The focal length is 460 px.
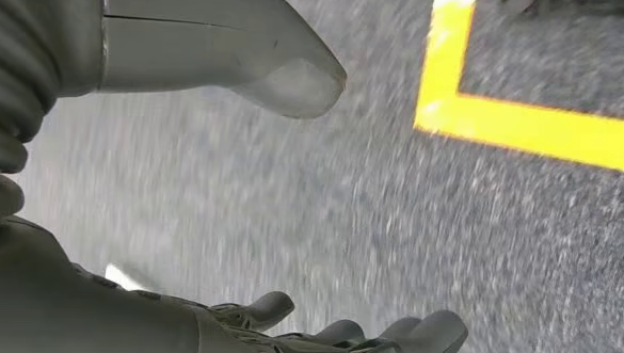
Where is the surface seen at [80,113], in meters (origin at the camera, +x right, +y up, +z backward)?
(-0.634, 0.171, -1.314)

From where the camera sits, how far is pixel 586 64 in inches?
21.09

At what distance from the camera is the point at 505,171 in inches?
23.91

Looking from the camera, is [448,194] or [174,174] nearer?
[448,194]

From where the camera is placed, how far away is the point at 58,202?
4.831 feet

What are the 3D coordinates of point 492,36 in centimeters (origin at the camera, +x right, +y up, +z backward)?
(23.9, 18.4, -60.3)

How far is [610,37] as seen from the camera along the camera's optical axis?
517 mm

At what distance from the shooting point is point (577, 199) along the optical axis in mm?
553

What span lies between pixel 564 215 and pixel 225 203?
0.648 meters

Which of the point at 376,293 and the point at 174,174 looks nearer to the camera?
the point at 376,293

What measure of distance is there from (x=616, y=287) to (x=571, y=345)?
0.099 metres

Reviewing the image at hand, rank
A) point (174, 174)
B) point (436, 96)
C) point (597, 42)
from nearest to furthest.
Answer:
point (597, 42) < point (436, 96) < point (174, 174)

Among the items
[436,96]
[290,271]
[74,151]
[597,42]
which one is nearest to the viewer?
[597,42]

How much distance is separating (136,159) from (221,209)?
32.2 cm

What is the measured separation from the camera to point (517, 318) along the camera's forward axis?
0.611m

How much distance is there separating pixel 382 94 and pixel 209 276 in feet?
1.908

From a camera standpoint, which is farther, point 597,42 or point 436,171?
point 436,171

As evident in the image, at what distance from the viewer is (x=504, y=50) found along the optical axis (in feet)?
1.951

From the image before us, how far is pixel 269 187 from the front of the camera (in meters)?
0.891

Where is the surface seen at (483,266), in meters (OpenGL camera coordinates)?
(0.246, -0.128, -0.636)

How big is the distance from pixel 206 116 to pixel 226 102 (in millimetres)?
69

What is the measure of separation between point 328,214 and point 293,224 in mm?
85

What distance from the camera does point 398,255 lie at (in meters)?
0.725
